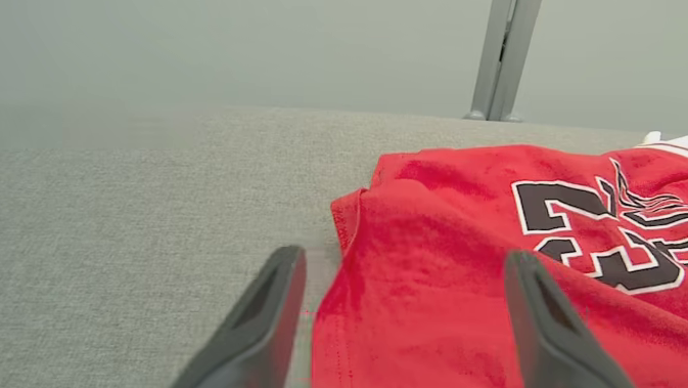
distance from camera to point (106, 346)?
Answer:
Point (106, 346) sits about 23.3 centimeters away.
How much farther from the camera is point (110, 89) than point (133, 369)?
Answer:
61.0 centimeters behind.
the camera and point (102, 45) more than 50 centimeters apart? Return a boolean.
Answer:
True
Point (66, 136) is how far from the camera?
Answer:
Point (66, 136) sits about 41.0 centimeters away.
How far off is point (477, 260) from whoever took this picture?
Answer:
Estimated at 25.6 centimeters.
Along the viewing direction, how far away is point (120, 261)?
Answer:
About 28.1 centimeters from the camera.
